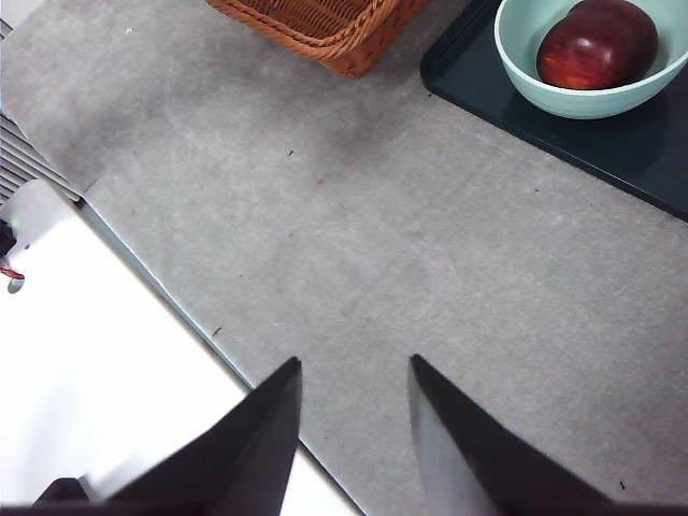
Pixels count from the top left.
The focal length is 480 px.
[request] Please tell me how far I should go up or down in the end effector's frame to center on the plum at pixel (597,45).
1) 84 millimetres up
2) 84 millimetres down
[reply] 1) 84 millimetres up
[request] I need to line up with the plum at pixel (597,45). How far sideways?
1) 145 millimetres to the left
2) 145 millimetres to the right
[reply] 2) 145 millimetres to the right
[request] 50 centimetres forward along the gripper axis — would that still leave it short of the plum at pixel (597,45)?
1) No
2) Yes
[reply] 1) No
